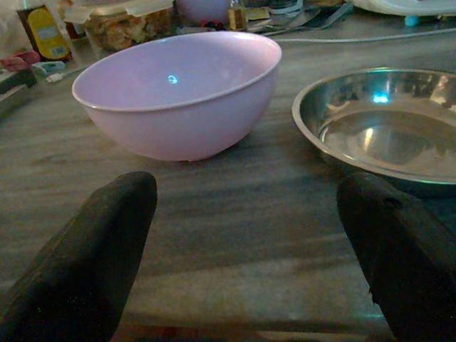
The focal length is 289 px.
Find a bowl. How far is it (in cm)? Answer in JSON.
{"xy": [178, 92], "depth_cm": 25.7}
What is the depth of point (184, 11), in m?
0.514
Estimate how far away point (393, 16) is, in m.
0.429
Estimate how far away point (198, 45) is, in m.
0.254
